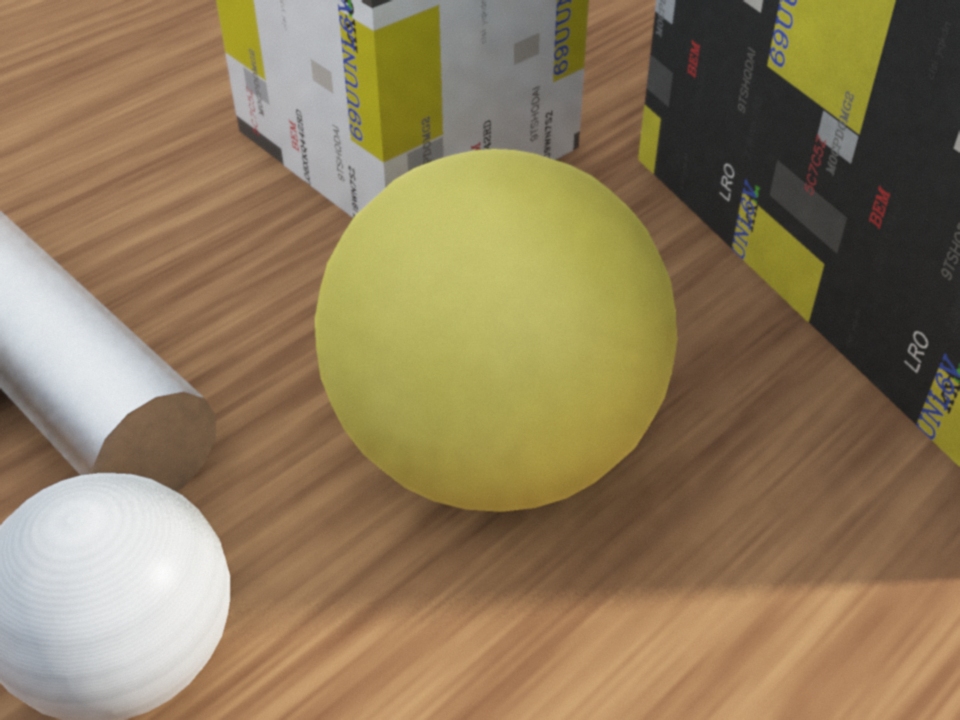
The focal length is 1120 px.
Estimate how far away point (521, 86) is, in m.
0.282
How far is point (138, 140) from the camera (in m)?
0.317
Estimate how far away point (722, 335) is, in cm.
25.8
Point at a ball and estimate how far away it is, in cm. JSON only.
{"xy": [496, 330], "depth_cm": 17.6}
